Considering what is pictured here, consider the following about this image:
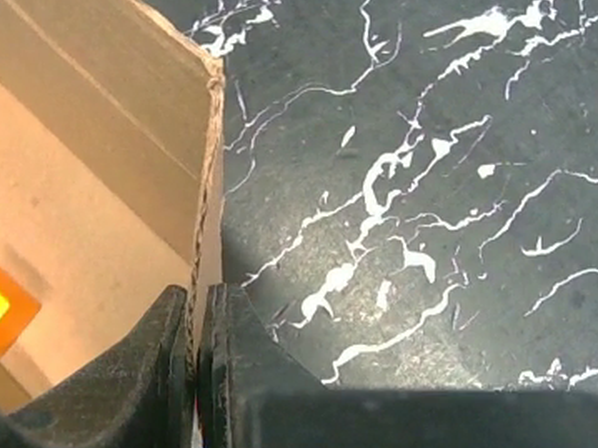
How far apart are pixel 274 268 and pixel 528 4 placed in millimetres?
160

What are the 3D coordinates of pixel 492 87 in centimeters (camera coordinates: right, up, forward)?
(8.2, 5.8, 28.9)

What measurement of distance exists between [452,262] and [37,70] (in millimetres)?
178

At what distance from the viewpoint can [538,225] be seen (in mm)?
281

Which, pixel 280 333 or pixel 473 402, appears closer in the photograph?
pixel 473 402

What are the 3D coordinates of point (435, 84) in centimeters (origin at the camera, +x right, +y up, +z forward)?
(5.8, 6.0, 28.9)

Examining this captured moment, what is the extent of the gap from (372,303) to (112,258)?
11.1 centimetres

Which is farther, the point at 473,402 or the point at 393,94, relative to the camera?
the point at 393,94

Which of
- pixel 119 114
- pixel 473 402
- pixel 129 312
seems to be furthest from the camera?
pixel 129 312

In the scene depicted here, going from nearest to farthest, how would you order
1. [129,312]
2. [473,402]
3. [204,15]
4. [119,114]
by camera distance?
[473,402], [119,114], [129,312], [204,15]

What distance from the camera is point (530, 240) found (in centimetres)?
28.0

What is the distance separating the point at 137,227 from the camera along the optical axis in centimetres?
27.6

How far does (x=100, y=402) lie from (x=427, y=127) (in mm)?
232

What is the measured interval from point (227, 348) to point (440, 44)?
0.230m

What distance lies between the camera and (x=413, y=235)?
0.281 m

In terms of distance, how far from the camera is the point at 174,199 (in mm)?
218

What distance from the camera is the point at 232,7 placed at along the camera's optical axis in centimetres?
29.5

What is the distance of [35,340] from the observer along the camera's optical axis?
0.269 meters

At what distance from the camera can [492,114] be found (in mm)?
287

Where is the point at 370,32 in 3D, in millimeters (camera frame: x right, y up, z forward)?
(31, 84, 293)

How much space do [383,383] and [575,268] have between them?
0.299 ft

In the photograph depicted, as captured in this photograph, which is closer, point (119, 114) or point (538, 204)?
point (119, 114)

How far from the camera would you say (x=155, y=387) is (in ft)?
0.291
